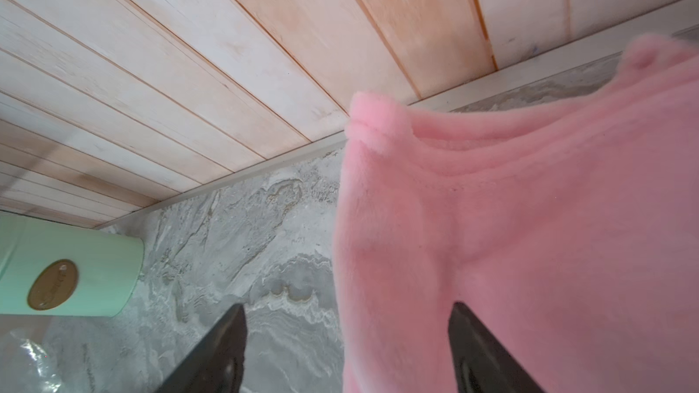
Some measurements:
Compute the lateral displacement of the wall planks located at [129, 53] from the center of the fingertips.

That's 0.186 m left.

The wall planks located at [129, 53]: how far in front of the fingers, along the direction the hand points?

I'd say 0.189 m.

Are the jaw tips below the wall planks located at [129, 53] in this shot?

Yes.

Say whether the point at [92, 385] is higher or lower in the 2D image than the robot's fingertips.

In the 2D image, the point at [92, 385] appears lower than the robot's fingertips.

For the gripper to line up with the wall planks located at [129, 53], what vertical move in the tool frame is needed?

Should be 0.048 m up.

